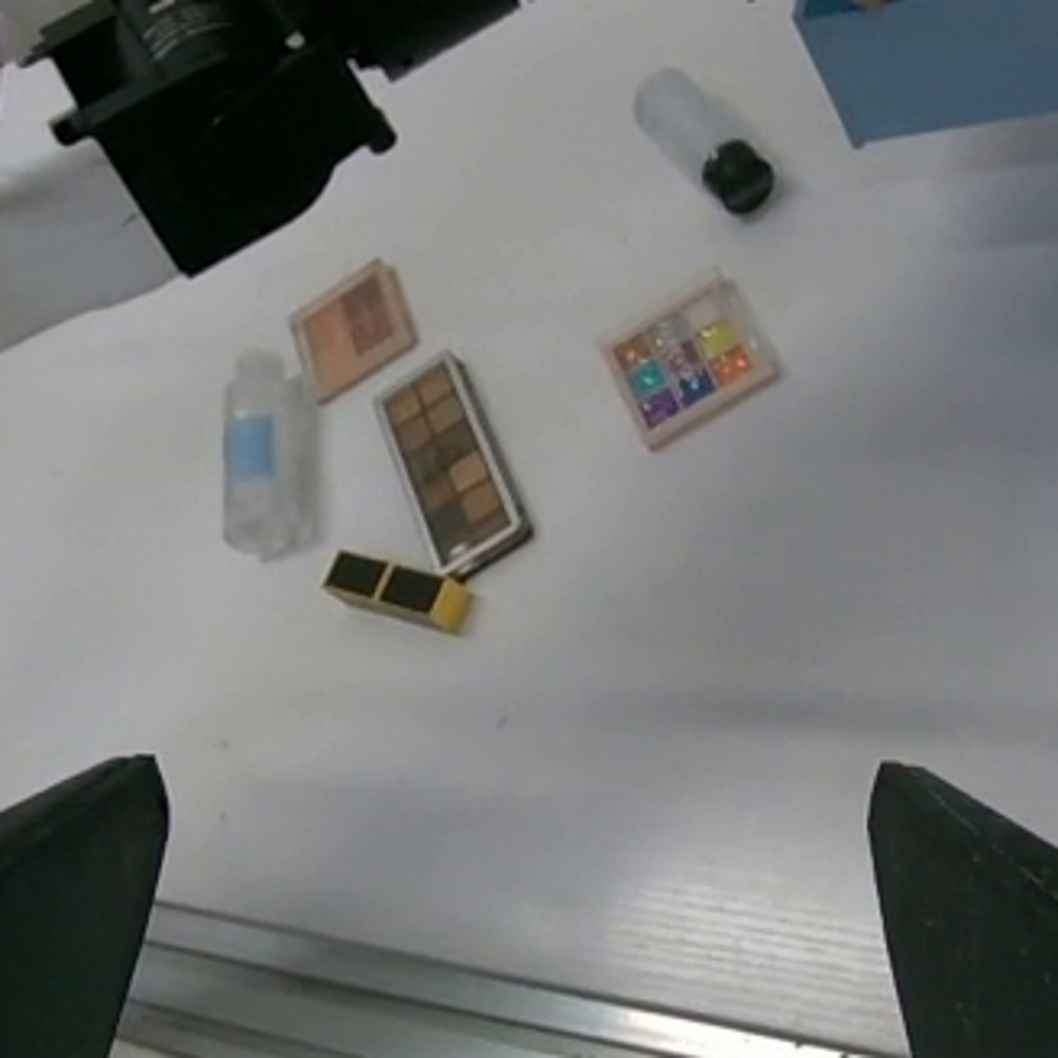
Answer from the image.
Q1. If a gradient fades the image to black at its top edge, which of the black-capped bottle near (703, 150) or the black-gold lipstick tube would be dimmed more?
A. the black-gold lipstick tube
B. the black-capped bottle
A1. B. the black-capped bottle

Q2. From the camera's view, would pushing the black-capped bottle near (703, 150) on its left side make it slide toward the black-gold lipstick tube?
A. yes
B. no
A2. B. no

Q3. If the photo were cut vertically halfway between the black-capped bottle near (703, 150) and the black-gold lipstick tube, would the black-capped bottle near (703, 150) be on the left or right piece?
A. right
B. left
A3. A. right

